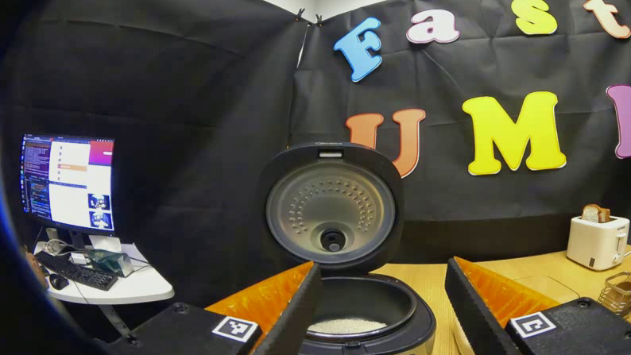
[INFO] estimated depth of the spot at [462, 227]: 67 centimeters.
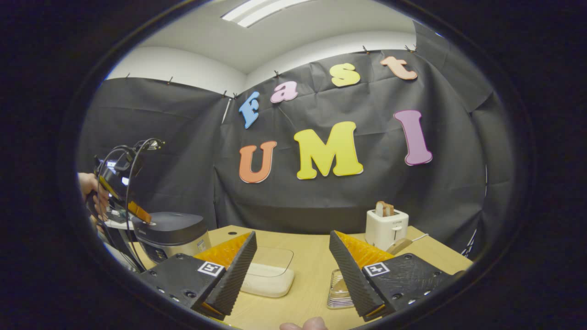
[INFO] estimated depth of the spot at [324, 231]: 76 centimeters.
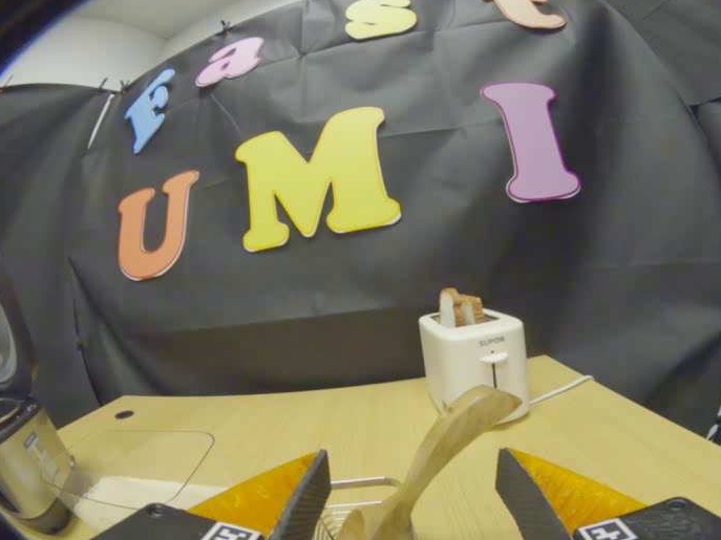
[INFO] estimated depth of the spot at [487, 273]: 63 centimeters.
